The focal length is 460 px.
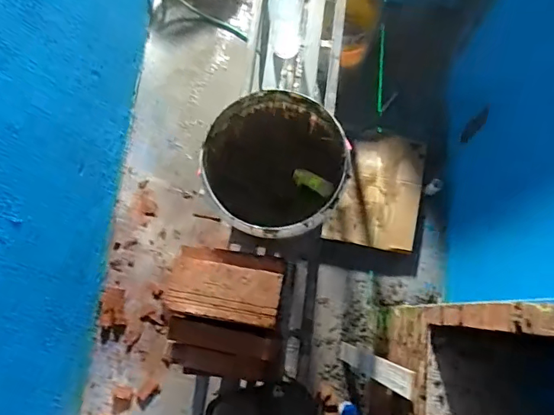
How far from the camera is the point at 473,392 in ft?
3.650

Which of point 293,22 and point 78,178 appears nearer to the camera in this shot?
point 293,22

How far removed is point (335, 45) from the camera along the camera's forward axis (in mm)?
1396

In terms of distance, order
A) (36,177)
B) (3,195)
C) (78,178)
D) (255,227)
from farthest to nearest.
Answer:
(78,178) → (36,177) → (3,195) → (255,227)

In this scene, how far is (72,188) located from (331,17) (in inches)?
41.11

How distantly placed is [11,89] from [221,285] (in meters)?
0.883

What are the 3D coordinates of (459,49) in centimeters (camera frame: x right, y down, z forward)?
(74.5, -64.6, 188.1)

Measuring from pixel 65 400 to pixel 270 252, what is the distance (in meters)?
1.038

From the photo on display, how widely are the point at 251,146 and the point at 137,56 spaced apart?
1.232 meters

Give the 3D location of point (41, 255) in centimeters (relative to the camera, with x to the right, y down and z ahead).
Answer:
(-73.8, 15.1, 144.7)

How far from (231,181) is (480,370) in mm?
802

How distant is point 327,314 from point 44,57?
4.655 feet

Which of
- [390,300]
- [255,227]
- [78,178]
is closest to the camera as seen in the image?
[255,227]

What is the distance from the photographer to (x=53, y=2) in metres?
1.501

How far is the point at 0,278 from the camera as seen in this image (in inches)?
49.81

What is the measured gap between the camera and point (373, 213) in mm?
1970

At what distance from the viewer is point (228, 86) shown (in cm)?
222.7

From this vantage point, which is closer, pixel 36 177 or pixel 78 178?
pixel 36 177

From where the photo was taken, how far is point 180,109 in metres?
2.188

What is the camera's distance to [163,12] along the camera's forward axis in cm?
231.9

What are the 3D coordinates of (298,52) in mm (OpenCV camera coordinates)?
(63, -463, 1376)

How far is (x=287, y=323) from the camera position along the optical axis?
123.1 cm

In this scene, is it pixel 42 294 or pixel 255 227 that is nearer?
pixel 255 227
